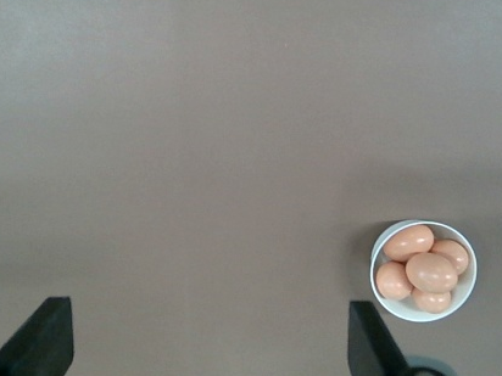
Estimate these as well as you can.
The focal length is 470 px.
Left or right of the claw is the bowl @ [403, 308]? right
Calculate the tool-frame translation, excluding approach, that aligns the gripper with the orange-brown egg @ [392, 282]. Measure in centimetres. right 18.0 centimetres, down 14.3 centimetres
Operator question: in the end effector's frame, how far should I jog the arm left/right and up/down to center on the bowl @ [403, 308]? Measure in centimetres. right 19.6 centimetres, down 17.7 centimetres
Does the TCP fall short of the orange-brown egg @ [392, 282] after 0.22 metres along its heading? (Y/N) Y
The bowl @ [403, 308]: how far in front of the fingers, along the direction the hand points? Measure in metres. 0.355 metres
